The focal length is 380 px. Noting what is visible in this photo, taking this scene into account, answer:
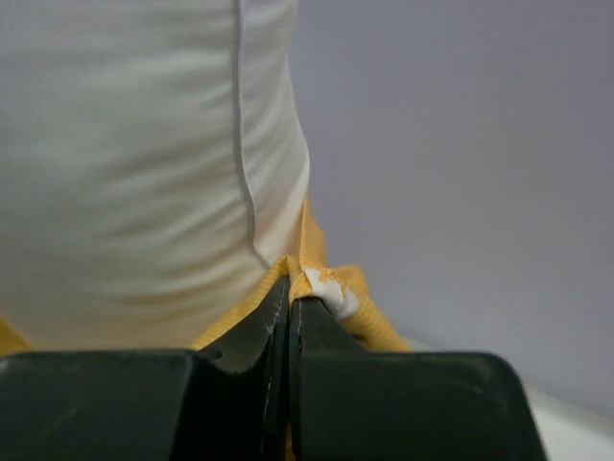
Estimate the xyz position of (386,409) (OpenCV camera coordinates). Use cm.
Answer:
(0.6, 1.4, 2.9)

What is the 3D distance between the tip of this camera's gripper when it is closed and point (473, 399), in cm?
12.1

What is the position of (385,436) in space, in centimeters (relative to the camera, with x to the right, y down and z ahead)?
(0.6, 1.6, 2.8)

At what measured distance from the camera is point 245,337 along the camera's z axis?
0.083 metres

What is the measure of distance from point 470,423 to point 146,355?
27 millimetres

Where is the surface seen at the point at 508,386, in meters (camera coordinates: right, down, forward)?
(0.017, 0.013, 0.030)

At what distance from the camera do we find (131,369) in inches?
1.24

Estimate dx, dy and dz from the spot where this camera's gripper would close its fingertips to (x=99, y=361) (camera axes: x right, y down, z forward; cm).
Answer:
(-1.3, -0.8, -11.7)

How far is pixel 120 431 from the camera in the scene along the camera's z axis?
2.8 centimetres

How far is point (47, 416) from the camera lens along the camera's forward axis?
0.029 m

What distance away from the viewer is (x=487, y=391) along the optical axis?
1.17 inches

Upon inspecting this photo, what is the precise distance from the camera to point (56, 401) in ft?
0.098

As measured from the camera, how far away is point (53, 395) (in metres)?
0.030

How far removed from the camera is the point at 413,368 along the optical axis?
31mm

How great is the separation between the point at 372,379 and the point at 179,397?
1.6 cm

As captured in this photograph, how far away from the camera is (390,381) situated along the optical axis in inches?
1.20

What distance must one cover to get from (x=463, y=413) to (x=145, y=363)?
1.04 inches
